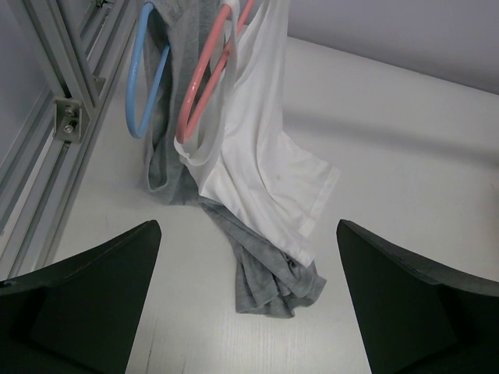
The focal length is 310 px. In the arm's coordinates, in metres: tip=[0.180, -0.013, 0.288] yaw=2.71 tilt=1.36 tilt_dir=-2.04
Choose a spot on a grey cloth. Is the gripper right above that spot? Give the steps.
Grey cloth: at (274, 284)
Spot straight below the gripper: (208, 301)
Error right in the image ≈ 0.083 m
Error up in the image ≈ 0.019 m
Image right, in the arm's axes = (cos(yaw), sin(yaw)) = (cos(2.71), sin(2.71)) = (-0.908, 0.418)
Image up, in the arm's axes = (-sin(yaw), cos(yaw)) = (-0.418, -0.908)
Move = error right * image right + error up * image up = 0.083 * (-0.908, 0.418) + 0.019 * (-0.418, -0.908) = (-0.083, 0.017) m
Goal = tip + move = (0.180, -0.013) + (-0.083, 0.017) = (0.097, 0.004) m
Length of the move = sqrt((-0.083)^2 + 0.017^2) = 0.085 m
Lined up (within 0.02 m)? 0.085 >= 0.02, so no
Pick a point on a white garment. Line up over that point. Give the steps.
White garment: at (245, 164)
Spot straight below the gripper: (208, 301)
Error right in the image ≈ 0.038 m
Error up in the image ≈ 0.189 m
Image right, in the arm's axes = (cos(yaw), sin(yaw)) = (cos(2.71), sin(2.71)) = (-0.908, 0.418)
Image up, in the arm's axes = (-sin(yaw), cos(yaw)) = (-0.418, -0.908)
Move = error right * image right + error up * image up = 0.038 * (-0.908, 0.418) + 0.189 * (-0.418, -0.908) = (-0.114, -0.156) m
Goal = tip + move = (0.180, -0.013) + (-0.114, -0.156) = (0.066, -0.169) m
Length of the move = sqrt((-0.114)^2 + (-0.156)^2) = 0.193 m
Lined up before the move (within 0.02 m)? 0.193 >= 0.02, so no
